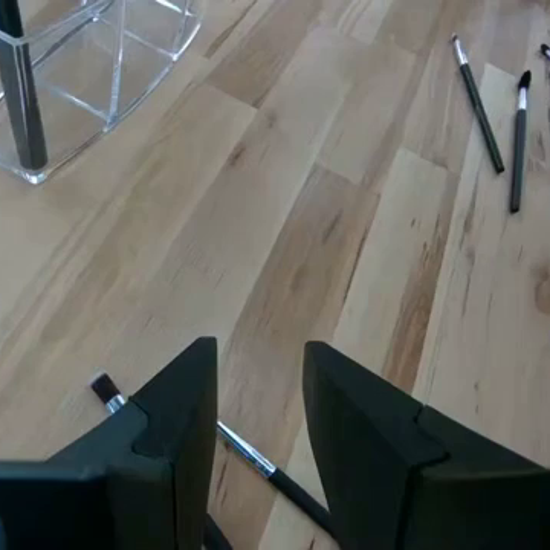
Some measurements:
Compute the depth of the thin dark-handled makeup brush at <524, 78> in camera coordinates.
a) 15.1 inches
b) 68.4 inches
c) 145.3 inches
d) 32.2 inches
a
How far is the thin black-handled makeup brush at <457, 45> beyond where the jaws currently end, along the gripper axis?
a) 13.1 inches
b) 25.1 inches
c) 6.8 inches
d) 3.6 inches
a
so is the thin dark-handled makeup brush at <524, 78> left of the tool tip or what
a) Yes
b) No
b
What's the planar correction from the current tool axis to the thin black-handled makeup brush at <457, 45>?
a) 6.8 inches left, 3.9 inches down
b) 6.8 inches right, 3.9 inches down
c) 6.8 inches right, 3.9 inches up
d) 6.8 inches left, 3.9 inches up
c
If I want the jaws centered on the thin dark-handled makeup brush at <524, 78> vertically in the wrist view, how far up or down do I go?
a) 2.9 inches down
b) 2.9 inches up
b
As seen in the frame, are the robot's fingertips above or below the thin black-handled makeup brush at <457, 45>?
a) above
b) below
b
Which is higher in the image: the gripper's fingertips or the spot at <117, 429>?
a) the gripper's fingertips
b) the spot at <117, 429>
a
